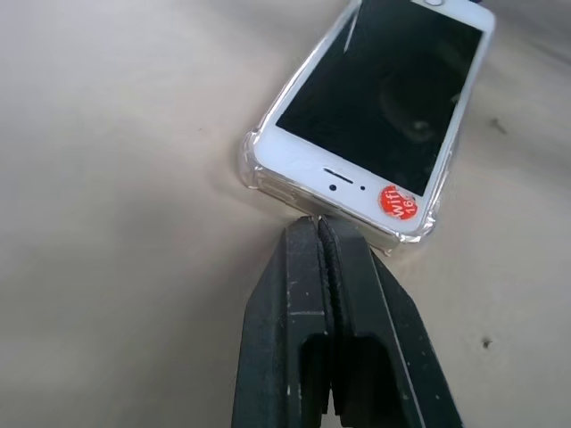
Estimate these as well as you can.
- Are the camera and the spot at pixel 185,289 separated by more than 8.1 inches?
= No.
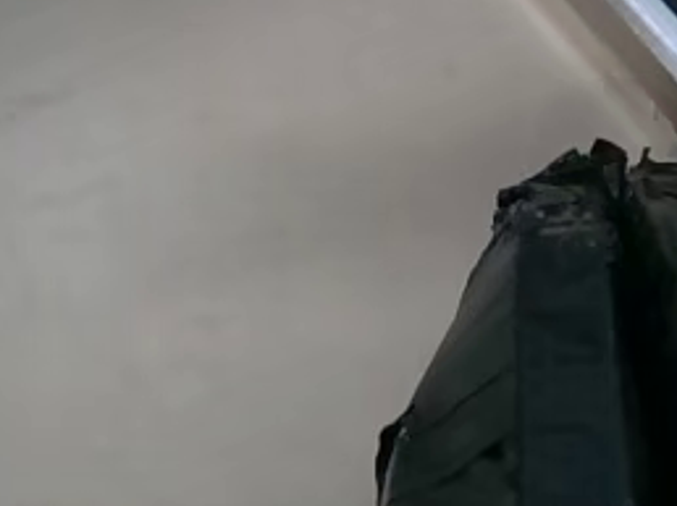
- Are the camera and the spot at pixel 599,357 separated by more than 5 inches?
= No.
